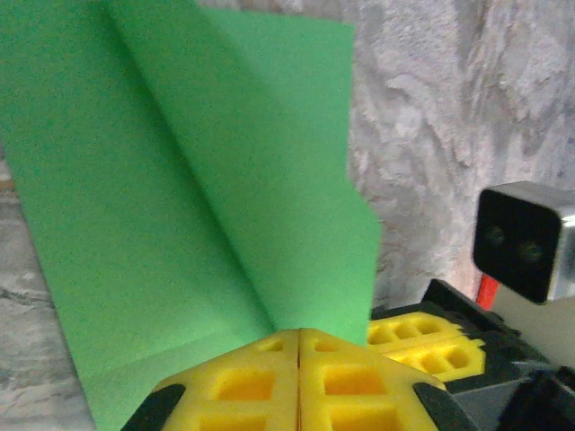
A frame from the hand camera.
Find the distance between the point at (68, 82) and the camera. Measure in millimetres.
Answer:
66 mm
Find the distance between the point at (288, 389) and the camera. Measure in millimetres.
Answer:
62 mm
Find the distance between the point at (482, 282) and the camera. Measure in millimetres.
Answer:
329 mm
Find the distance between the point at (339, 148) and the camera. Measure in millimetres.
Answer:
126 mm
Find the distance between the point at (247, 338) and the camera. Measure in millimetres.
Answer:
118 mm
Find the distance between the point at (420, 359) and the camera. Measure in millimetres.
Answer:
134 mm
